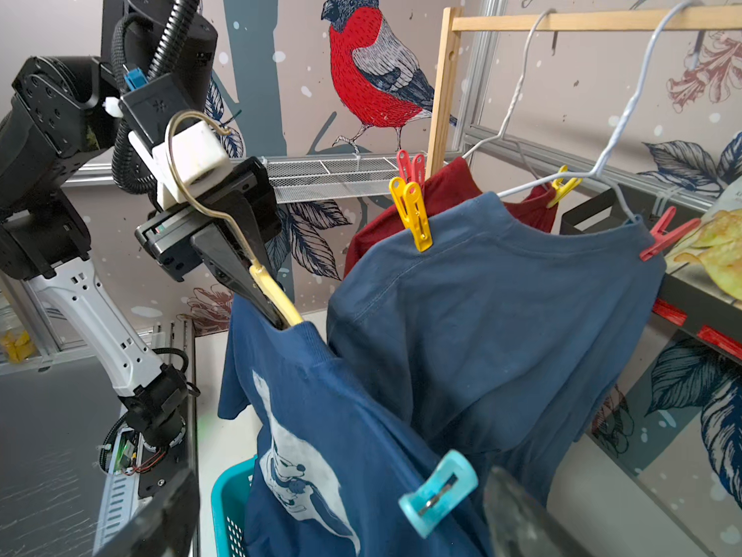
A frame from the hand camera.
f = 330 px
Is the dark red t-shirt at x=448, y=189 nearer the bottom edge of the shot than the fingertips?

No.

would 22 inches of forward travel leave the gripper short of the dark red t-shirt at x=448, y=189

no

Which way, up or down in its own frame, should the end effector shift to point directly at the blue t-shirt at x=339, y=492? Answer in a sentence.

Move the gripper down.

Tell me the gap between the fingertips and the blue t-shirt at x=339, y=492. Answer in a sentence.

The blue t-shirt at x=339, y=492 is 7.2 inches away.

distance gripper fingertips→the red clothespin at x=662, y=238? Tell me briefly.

Looks like 17.6 inches.

